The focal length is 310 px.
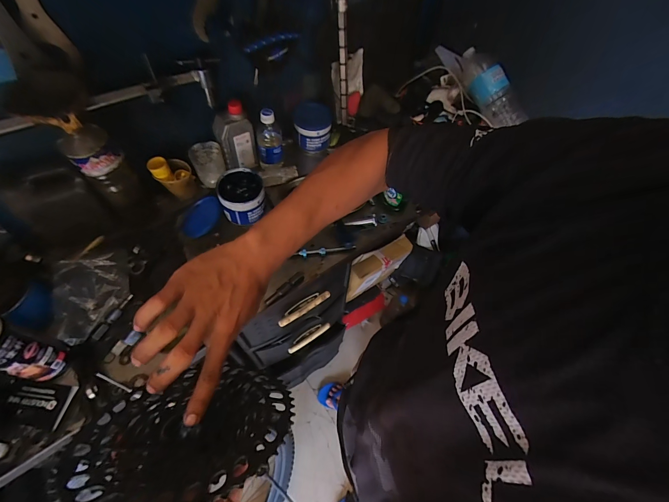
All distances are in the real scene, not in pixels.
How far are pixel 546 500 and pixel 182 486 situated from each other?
24.6 cm

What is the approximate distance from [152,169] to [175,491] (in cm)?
62.3

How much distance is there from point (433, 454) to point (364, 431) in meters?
0.171

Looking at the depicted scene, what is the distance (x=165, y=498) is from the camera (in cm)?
23.0

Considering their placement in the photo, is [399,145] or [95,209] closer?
[399,145]

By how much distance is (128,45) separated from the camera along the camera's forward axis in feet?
1.766

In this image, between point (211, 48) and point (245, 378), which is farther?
point (211, 48)

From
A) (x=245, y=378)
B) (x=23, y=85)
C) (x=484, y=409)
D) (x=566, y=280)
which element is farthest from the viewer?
(x=23, y=85)

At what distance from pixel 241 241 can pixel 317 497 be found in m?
1.207

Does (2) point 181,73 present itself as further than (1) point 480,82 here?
No

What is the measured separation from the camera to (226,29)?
57.8 cm

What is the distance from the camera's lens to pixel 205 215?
0.700 meters

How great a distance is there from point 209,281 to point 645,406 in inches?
12.84

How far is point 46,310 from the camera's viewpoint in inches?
21.57

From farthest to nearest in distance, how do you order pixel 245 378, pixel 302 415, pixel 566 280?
pixel 302 415 > pixel 245 378 > pixel 566 280

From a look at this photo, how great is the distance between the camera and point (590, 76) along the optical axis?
826mm

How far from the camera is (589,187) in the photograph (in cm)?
20.1

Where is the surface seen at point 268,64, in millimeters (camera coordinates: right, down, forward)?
(-146, -411, 684)

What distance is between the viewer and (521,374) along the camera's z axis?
0.630 feet

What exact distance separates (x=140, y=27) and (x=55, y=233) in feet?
1.384

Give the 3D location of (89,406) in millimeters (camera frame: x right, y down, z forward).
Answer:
(-407, 259, 516)

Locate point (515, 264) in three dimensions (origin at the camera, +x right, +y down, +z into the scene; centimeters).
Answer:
(13.0, 0.9, 22.2)

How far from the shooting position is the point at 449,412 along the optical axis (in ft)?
0.828
